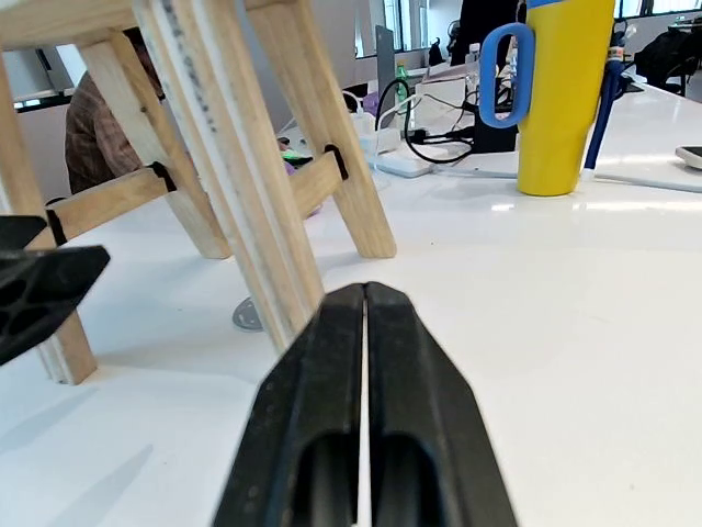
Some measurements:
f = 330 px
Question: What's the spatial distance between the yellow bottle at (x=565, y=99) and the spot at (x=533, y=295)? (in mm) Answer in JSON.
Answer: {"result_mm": 235}

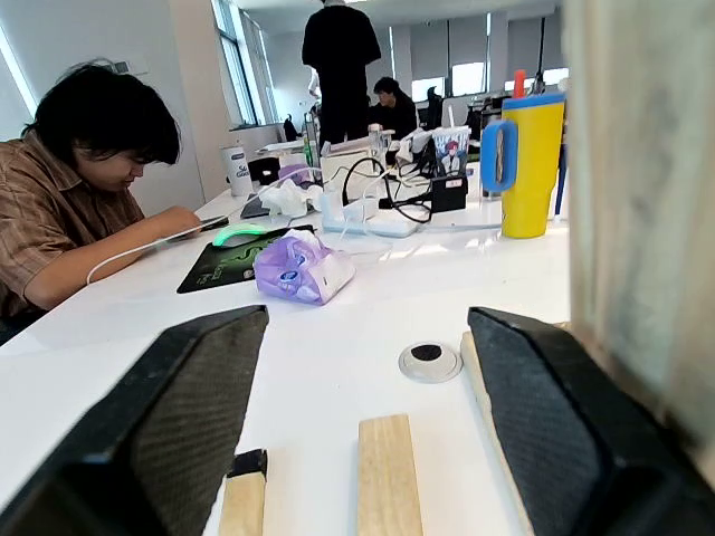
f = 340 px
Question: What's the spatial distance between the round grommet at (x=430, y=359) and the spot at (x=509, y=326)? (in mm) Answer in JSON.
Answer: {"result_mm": 251}

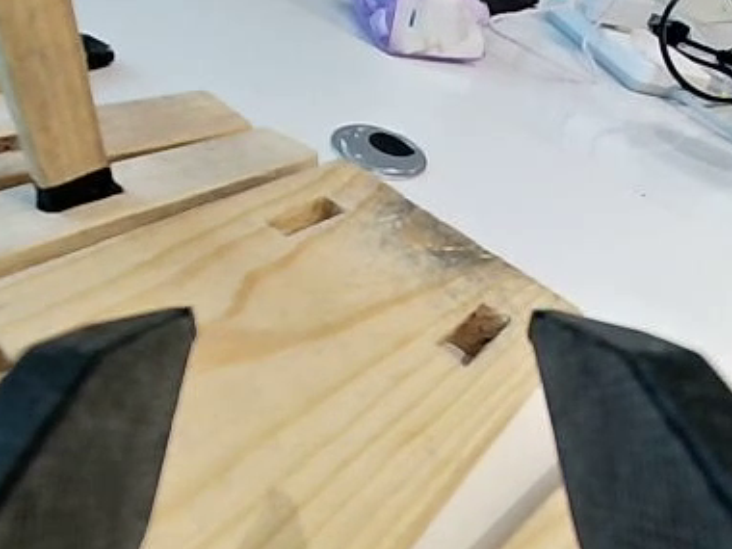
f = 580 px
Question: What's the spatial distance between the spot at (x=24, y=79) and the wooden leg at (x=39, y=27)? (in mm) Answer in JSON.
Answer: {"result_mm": 16}

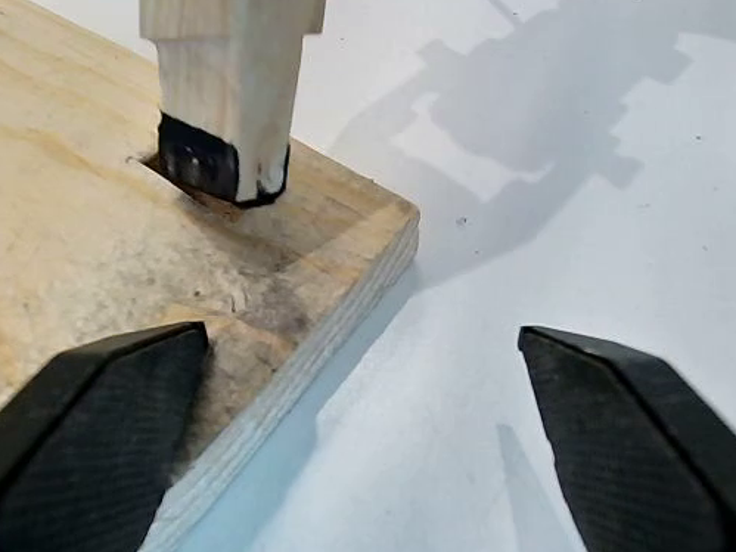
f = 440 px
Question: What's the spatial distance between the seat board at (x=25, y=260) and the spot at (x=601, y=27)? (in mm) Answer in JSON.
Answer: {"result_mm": 240}

